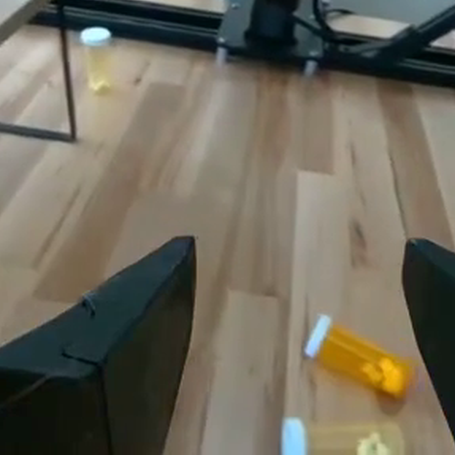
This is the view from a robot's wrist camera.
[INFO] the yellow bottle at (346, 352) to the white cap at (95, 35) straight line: 37 cm
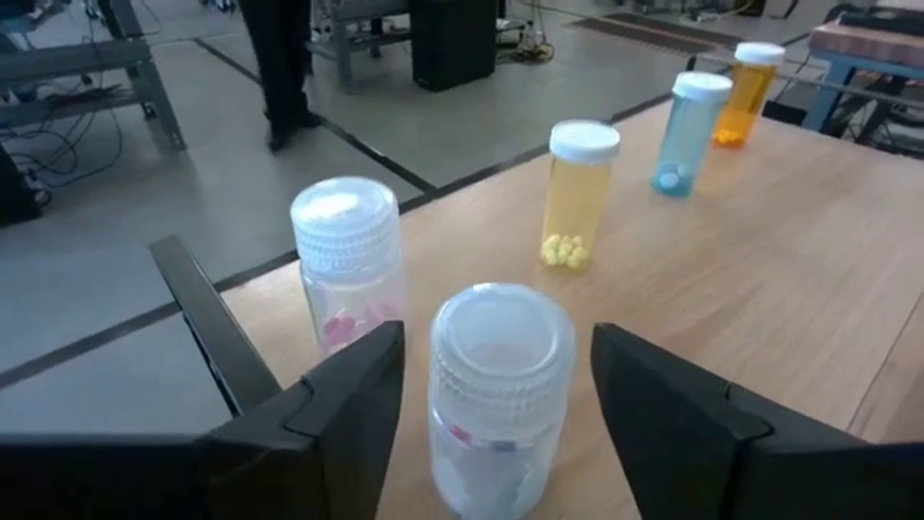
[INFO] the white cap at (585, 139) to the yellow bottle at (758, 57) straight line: 19 cm
